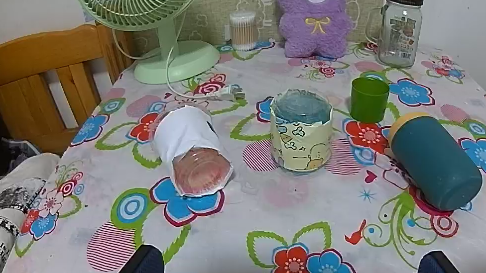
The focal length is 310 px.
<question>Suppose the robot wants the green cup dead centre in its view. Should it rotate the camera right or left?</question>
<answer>right</answer>
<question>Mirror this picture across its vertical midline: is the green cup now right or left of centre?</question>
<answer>left</answer>
